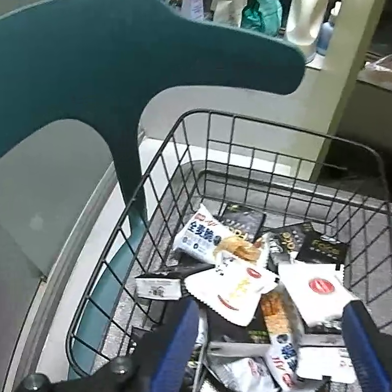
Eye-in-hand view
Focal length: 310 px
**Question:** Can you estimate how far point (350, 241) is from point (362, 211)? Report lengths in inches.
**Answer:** 2.3 inches

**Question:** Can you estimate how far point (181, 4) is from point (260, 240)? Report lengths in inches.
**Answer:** 34.1 inches

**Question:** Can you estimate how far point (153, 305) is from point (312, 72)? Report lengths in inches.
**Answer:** 29.6 inches

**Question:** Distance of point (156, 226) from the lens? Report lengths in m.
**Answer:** 0.341 meters

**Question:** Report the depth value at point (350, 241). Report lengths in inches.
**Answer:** 12.1 inches

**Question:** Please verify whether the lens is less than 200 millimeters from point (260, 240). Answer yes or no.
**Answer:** No

